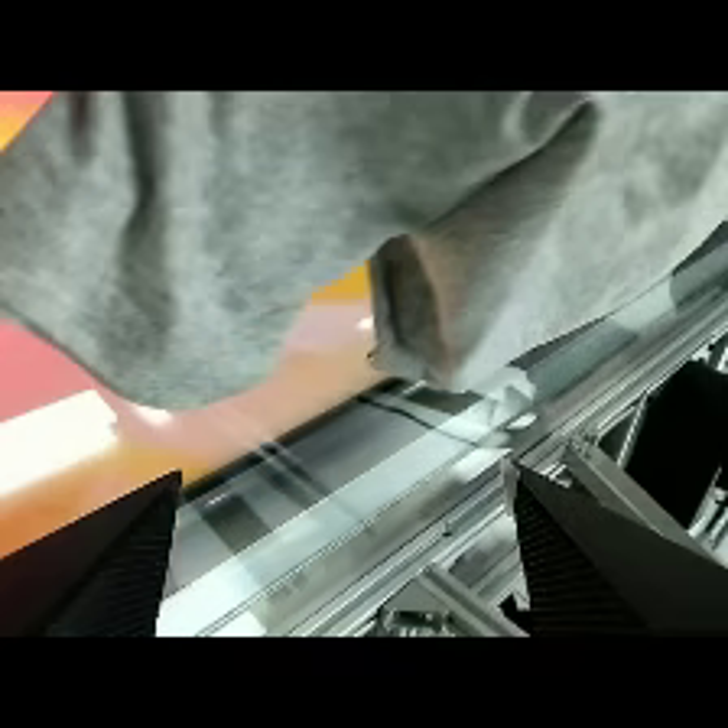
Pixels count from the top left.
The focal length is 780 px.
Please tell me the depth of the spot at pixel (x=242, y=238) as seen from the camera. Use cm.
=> 24.0 centimetres.
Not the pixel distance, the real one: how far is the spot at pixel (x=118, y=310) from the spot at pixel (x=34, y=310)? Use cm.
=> 2.5 centimetres.
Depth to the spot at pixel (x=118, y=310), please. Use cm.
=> 22.5 centimetres.
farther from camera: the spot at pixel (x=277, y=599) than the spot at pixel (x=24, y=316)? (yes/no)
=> Yes.
